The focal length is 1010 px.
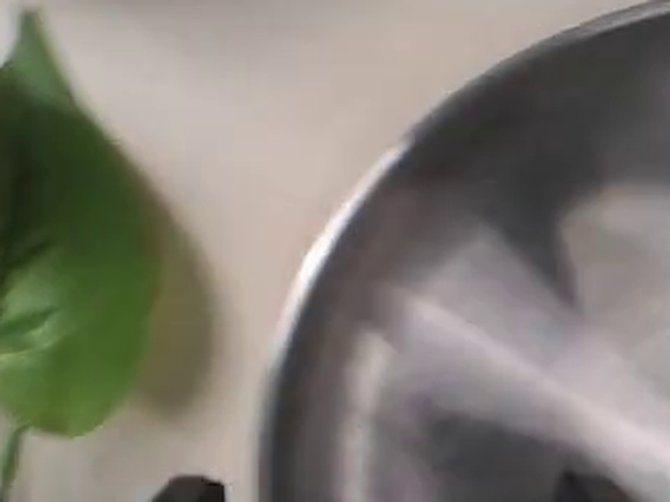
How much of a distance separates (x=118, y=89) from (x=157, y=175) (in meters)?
0.02

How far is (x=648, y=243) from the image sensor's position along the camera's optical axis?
9.15 inches

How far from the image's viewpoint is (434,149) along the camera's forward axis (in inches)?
9.42

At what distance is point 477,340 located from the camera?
24.5cm

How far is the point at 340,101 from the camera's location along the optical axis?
25.2 cm

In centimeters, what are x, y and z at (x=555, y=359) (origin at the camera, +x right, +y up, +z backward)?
(5.3, -2.6, -24.1)

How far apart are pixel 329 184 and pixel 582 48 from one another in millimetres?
69

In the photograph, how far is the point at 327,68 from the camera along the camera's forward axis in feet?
0.82

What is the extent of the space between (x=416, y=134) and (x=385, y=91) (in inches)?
0.61

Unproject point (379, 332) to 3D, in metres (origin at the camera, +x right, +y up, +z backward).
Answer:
(0.011, -0.020, -0.250)

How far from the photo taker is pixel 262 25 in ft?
0.83

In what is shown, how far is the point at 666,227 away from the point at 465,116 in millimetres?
53

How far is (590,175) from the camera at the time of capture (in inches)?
9.12

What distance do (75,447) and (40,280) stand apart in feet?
0.19

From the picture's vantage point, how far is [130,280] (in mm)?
255

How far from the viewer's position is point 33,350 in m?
0.24

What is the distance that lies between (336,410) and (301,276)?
0.04 meters

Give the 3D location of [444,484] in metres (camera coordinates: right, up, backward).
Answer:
(0.028, -0.059, -0.252)
